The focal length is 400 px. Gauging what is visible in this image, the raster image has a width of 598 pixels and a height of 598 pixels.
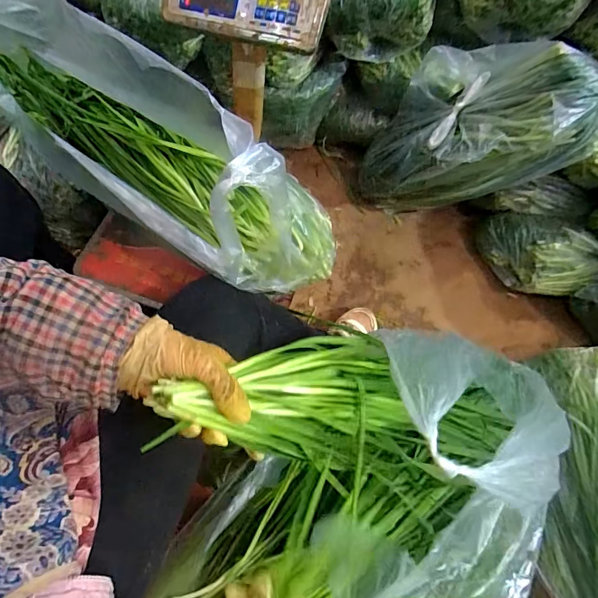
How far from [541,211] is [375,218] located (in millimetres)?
329

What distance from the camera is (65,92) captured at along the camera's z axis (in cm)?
56.4

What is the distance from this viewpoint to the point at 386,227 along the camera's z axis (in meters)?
0.972

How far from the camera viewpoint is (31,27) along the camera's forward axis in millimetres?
444

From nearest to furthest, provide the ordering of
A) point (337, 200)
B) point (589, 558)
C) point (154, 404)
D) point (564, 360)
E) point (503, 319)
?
1. point (154, 404)
2. point (589, 558)
3. point (564, 360)
4. point (503, 319)
5. point (337, 200)

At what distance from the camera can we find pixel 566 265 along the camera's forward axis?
33.25 inches

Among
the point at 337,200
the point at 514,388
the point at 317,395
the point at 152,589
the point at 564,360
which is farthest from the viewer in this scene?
the point at 337,200

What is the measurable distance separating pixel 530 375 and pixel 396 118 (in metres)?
0.640

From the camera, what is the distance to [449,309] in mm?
924

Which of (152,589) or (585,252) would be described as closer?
(152,589)

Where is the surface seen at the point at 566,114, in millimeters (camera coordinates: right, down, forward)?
(426, -303, 704)

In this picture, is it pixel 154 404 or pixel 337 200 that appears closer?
pixel 154 404

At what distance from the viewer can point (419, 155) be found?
84.1 centimetres

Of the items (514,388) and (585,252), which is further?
(585,252)

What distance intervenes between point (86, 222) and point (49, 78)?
0.923 feet

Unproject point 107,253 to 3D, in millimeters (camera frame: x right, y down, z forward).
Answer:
(-315, -77, 610)

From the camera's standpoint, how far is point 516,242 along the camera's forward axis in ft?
2.976

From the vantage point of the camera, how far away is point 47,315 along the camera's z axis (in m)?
0.282

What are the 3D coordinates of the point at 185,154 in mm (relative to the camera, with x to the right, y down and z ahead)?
(-148, -186, 485)

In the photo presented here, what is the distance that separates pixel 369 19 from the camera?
841 millimetres

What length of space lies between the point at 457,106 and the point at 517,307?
1.431ft

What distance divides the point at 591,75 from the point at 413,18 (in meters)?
0.354

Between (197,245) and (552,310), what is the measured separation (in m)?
0.808
